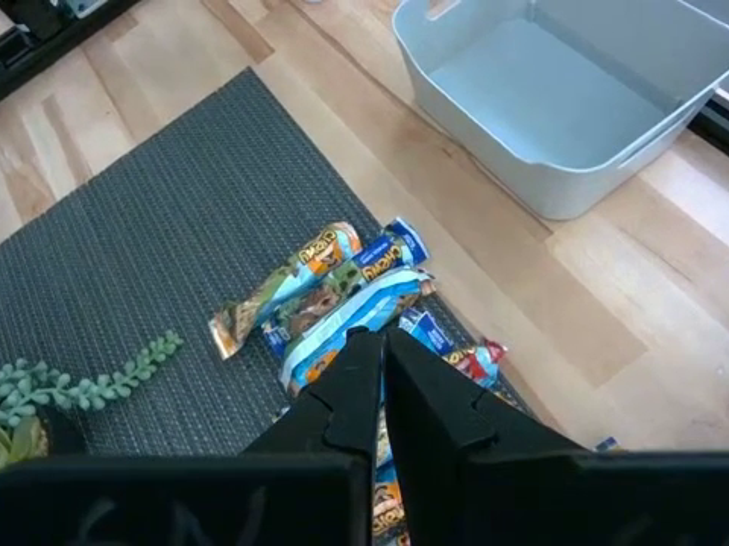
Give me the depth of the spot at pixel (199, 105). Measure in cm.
47.9 centimetres, roughly.
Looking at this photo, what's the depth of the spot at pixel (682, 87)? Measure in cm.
Approximately 34.7 centimetres.
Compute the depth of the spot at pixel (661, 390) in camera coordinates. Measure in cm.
That's 31.0 centimetres.
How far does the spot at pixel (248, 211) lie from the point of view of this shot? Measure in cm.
Maybe 42.0 centimetres.
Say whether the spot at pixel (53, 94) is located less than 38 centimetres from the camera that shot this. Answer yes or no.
No
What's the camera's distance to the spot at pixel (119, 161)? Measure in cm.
Estimated at 47.4 centimetres.
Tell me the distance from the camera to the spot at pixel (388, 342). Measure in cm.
Maybe 9.8 centimetres.
